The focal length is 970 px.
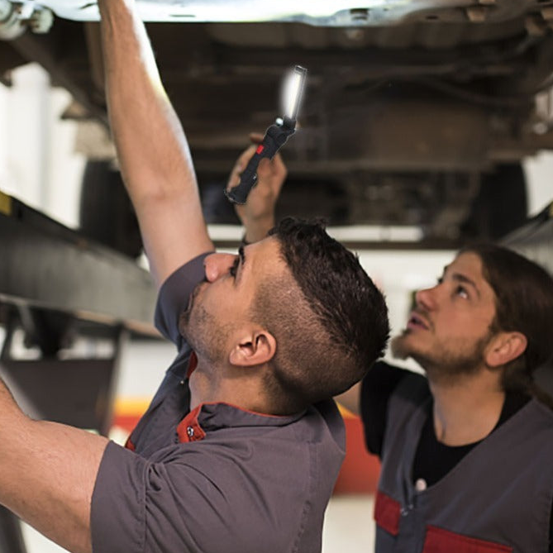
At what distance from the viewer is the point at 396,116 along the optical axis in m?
3.68

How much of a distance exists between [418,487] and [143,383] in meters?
8.97

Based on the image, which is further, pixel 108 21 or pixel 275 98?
pixel 275 98

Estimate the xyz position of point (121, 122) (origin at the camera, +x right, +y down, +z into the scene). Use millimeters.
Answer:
(-306, -304, 1909)

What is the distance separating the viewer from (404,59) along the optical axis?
9.90 feet

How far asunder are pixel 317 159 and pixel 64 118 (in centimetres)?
103

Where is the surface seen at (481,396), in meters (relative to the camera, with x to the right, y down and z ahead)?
(0.45, 0.26, 2.15)

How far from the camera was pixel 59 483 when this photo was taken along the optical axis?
4.22 ft

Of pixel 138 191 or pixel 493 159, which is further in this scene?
pixel 493 159

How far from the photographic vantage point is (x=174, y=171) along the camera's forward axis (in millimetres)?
1964

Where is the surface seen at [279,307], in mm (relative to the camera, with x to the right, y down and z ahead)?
(5, 49, 1569)

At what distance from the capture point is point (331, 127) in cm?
372

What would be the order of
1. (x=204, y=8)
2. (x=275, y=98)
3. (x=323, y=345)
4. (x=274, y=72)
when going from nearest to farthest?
(x=323, y=345) → (x=204, y=8) → (x=274, y=72) → (x=275, y=98)

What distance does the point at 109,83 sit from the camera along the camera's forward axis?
1903 mm

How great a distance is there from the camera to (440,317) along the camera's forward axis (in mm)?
2200

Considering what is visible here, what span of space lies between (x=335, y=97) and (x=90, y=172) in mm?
1451

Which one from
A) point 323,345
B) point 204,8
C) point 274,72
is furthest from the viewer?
point 274,72

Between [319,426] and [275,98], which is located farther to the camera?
[275,98]

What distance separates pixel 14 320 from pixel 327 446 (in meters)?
2.16

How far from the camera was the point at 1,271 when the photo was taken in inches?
76.1

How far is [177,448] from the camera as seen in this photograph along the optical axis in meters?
1.46

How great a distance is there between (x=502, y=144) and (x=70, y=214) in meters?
9.18

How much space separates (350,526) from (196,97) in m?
4.40
